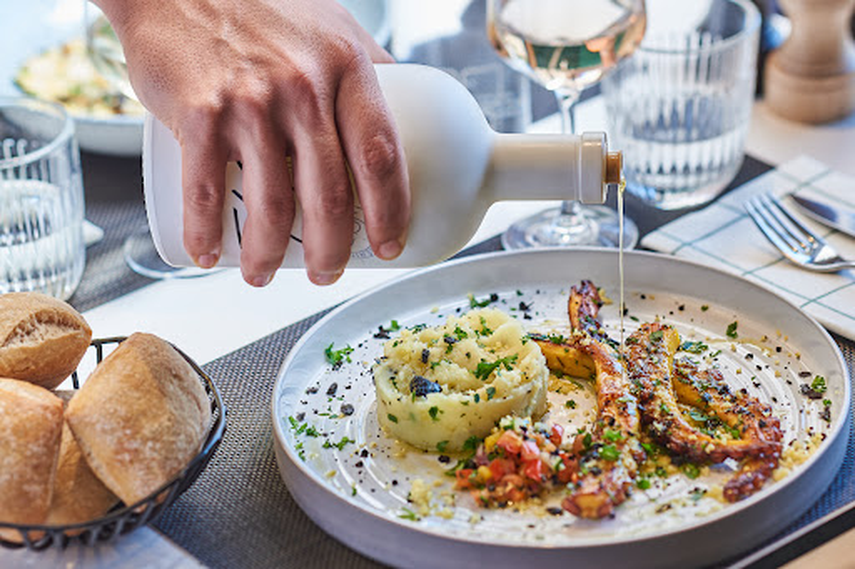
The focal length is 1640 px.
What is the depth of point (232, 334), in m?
0.914
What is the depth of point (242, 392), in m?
0.829
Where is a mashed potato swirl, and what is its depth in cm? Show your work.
Position in the image: (458, 379)
Endpoints: (378, 404), (541, 356)
Apparent size = sqrt((541 - 378)^2 + (404 - 356)^2) = 170 px
Real size: about 8.0 cm
Distance from the camera = focal length * real size / apparent size = 1640 * 8.0 / 170 = 77.2 cm
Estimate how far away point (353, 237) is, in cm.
73.4
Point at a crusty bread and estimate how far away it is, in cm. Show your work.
Position in the image: (139, 416)
Endpoints: (122, 499), (157, 337)
Apparent size = sqrt((157 - 122)^2 + (499 - 337)^2) = 166 px
Real size: about 7.0 cm
Distance from the camera = focal length * real size / apparent size = 1640 * 7.0 / 166 = 69.2 cm
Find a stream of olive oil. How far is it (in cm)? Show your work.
Position in the image: (620, 267)
Endpoints: (622, 177), (625, 381)
Apparent size = sqrt((625 - 622)^2 + (381 - 177)^2) = 204 px
Real size: about 9.8 cm
Distance from the camera = focal length * real size / apparent size = 1640 * 9.8 / 204 = 78.8 cm
